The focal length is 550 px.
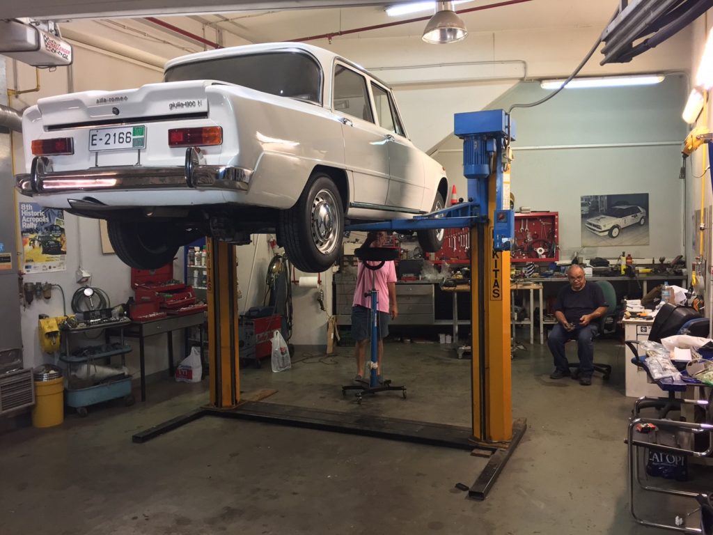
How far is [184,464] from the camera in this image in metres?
4.20

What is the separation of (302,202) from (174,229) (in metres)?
1.40

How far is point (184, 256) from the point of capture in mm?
7230

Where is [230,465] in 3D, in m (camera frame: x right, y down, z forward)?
(-0.95, 1.49, 4.16)

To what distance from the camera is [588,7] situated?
7492mm

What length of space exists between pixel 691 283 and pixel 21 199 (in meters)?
7.41

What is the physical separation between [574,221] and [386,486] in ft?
22.5

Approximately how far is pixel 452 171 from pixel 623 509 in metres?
7.13

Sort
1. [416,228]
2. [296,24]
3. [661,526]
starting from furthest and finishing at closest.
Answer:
1. [296,24]
2. [416,228]
3. [661,526]

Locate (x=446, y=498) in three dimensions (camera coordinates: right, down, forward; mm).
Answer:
(581, 1487, 3570)

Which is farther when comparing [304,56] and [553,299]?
[553,299]

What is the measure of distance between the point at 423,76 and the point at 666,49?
357cm

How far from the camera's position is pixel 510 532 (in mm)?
3137

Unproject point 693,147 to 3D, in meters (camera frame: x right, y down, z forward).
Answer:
(3.13, -1.11, 5.14)

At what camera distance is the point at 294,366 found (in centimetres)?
729

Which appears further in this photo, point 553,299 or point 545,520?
point 553,299

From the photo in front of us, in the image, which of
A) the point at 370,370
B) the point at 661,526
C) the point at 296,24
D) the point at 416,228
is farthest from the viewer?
the point at 296,24

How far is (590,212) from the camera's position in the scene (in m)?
9.19

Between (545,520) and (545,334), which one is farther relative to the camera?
(545,334)

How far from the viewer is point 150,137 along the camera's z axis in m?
2.65

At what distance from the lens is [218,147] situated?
2521 millimetres

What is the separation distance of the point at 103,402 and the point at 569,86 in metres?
7.84

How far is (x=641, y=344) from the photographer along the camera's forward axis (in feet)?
12.3
